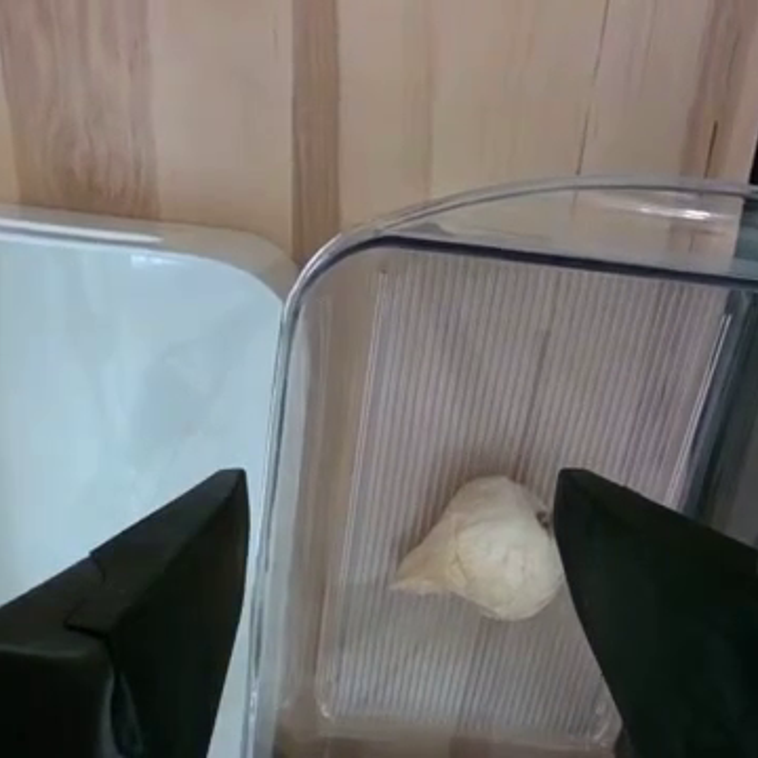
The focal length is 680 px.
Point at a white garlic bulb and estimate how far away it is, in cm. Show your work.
Location: (485, 559)
Edge pixels: (471, 602), (507, 479)
Apparent span = sqrt((507 - 471)^2 + (602 - 479)^2) = 128 px
Actual span: about 4.4 cm
Distance = focal length * actual span / apparent span = 680 * 4.4 / 128 = 23.4 cm
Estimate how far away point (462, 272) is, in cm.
22.7
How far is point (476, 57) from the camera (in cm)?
20.4
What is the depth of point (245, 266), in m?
0.150
